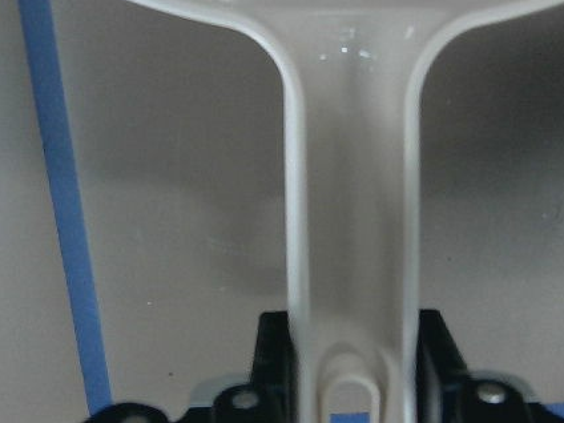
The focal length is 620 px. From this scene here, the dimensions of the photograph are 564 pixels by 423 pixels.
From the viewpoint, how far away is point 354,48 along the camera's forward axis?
145 millimetres

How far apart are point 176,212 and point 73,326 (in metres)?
0.062

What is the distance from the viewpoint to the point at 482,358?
24.8 cm

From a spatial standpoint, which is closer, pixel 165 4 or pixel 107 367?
pixel 165 4

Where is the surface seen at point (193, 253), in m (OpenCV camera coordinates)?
(-0.032, 0.015, 0.229)

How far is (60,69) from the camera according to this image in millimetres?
204

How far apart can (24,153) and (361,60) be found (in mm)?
128

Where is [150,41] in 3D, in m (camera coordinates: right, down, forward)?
(-0.042, -0.055, 0.201)

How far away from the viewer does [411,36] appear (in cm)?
14.1

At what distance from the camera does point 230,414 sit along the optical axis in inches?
4.23

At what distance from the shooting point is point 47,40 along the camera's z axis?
0.659 feet

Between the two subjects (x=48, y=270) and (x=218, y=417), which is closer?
(x=218, y=417)

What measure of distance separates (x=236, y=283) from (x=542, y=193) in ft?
0.384

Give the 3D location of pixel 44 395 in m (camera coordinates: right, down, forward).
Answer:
(-0.093, 0.073, 0.252)

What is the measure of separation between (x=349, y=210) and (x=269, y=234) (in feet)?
0.272

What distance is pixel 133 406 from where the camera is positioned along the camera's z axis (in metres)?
0.109

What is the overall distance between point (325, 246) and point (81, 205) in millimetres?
111

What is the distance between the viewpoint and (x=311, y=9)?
0.145 metres

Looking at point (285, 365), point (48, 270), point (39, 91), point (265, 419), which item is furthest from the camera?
point (48, 270)

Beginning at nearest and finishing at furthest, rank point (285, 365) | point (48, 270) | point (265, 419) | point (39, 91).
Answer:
point (265, 419) < point (285, 365) < point (39, 91) < point (48, 270)

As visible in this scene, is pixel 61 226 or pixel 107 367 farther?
pixel 107 367

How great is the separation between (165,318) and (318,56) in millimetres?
133

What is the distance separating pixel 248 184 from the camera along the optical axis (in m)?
0.220
